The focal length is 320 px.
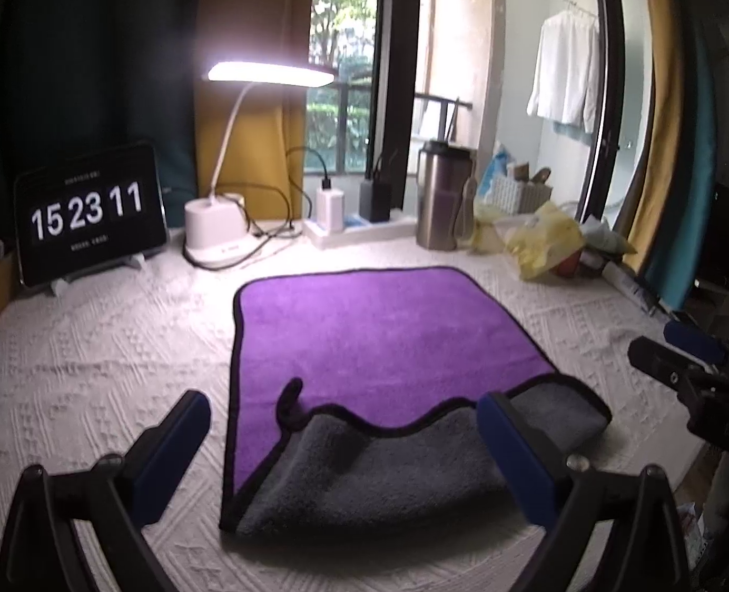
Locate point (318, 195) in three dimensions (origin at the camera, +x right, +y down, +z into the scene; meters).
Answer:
(-0.065, -0.146, 0.449)

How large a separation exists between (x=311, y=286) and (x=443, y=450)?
0.241 m

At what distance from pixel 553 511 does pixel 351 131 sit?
230.3 cm

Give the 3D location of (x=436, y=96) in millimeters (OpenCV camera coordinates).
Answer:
(541, -1424, 1958)

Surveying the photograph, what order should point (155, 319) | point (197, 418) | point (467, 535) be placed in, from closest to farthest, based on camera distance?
point (197, 418), point (467, 535), point (155, 319)

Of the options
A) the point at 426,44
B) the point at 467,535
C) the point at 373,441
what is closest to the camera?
the point at 467,535

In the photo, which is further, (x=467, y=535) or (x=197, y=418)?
(x=467, y=535)

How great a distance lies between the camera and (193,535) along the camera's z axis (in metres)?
0.127

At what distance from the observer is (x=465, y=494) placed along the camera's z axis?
15.3 cm

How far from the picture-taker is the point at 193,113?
1.217ft

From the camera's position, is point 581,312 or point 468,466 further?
point 581,312

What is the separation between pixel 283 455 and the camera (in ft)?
0.567

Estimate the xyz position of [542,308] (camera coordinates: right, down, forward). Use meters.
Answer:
(0.231, 0.014, 0.374)

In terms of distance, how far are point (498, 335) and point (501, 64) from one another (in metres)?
2.391

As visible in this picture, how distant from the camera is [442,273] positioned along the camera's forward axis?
42.3cm

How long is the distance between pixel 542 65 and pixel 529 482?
217.2cm

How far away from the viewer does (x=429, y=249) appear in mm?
499

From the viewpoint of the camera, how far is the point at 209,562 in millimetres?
115

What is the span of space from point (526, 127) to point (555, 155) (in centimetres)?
31.6

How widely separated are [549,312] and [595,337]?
0.072 meters

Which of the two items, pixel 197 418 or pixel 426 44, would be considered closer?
pixel 197 418

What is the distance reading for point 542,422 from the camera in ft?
0.684

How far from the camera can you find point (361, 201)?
20.07 inches
